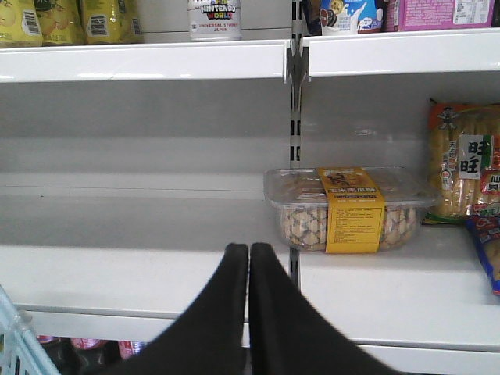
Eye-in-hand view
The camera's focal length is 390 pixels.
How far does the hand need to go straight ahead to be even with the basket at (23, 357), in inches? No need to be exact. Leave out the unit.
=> 7
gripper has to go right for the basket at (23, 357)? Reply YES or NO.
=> NO.
